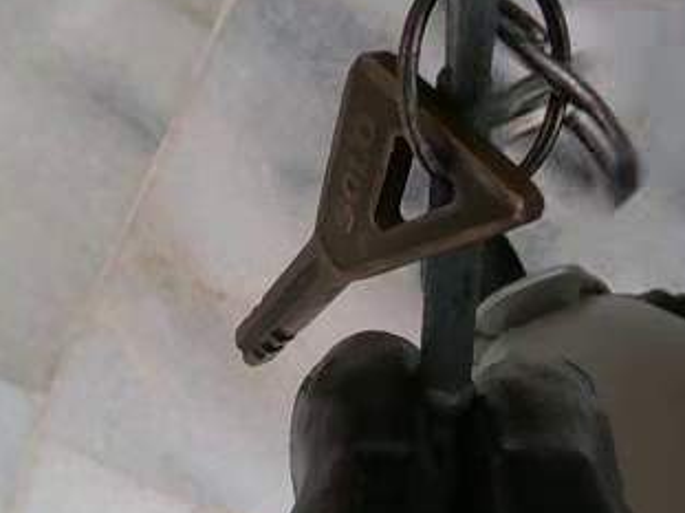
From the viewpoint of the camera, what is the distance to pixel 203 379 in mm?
641

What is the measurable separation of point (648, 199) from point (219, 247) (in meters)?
0.30

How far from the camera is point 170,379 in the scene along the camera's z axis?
2.104 feet

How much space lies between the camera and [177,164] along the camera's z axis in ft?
2.05

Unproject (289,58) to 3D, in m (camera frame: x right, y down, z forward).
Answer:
(-0.034, -0.130, 0.614)

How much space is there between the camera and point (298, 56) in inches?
24.15

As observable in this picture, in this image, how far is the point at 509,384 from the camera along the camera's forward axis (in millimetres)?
86

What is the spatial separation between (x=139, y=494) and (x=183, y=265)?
0.17 meters

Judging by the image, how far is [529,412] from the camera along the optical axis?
8.1 centimetres

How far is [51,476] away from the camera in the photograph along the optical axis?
652mm

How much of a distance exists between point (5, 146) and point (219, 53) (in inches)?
6.27

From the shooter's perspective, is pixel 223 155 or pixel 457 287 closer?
pixel 457 287

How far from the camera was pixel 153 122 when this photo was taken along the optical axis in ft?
2.04

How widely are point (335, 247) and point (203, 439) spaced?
55.9 cm

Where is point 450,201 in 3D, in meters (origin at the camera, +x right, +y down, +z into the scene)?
(0.011, -0.005, 0.091)

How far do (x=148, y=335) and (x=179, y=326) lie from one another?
23 mm

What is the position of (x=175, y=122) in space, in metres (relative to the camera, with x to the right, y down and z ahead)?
(-0.112, -0.089, 0.621)

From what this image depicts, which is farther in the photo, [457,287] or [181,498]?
[181,498]

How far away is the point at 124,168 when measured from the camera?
0.63 metres

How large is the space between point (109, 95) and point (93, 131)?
0.03 m
